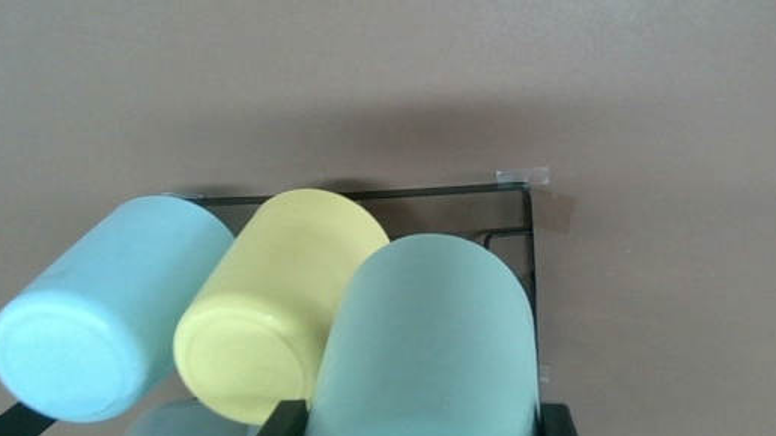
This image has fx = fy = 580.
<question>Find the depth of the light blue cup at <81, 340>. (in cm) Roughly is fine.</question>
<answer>About 21cm.</answer>
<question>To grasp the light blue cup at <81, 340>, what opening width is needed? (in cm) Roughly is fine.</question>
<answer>About 6cm.</answer>
